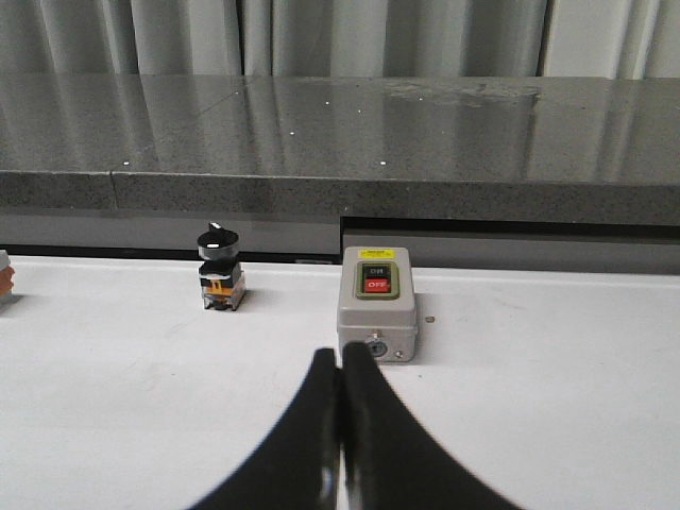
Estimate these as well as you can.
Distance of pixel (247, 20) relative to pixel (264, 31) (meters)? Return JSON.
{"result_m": 0.037}
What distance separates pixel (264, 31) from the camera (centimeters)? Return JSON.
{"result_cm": 100.9}
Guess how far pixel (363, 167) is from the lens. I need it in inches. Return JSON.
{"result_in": 20.6}
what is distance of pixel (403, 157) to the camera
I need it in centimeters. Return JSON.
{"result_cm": 54.9}
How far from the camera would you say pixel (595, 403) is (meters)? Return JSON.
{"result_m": 0.358}
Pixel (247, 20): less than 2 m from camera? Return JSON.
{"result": true}
